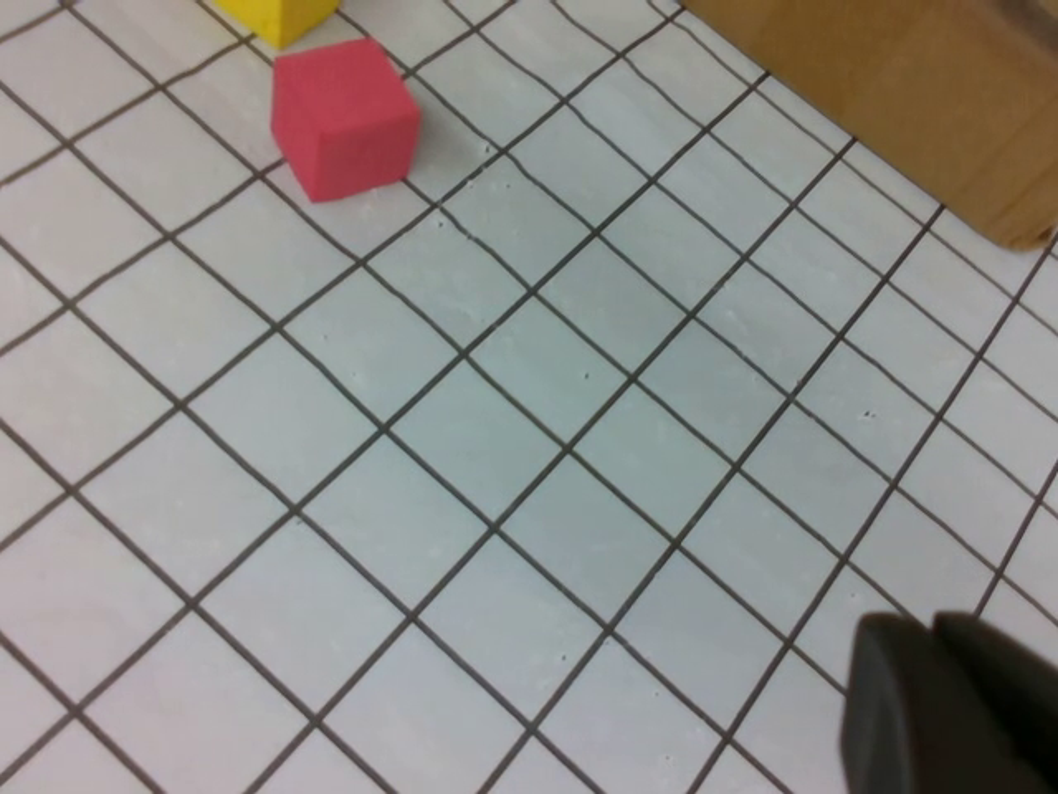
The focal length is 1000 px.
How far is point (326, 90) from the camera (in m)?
0.311
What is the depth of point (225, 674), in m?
0.273
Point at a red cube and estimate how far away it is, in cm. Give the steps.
Location: (343, 121)
Opposite edges: (327, 46), (363, 190)
Span in the image = √((363 - 327)² + (190 - 46)²) = 148 px
Actual span ≈ 4.9 cm
Depth = focal length · actual span / span in the image = 1000 · 4.9 / 148 = 33.1 cm
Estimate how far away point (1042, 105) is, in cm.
36.9
